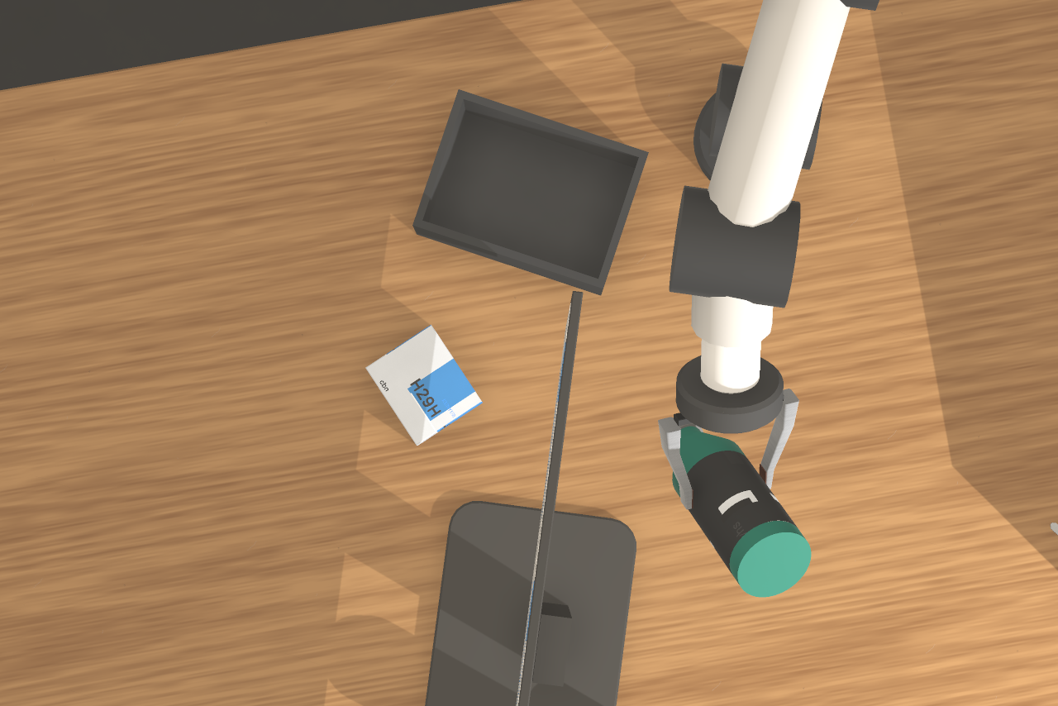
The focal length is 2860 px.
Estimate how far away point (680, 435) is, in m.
2.298
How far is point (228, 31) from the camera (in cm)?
321.0
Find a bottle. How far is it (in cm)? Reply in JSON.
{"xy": [741, 515], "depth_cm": 218.6}
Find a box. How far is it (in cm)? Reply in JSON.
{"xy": [424, 385], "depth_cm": 255.7}
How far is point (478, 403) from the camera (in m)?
2.556
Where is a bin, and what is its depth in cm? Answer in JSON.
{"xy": [529, 192], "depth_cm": 258.9}
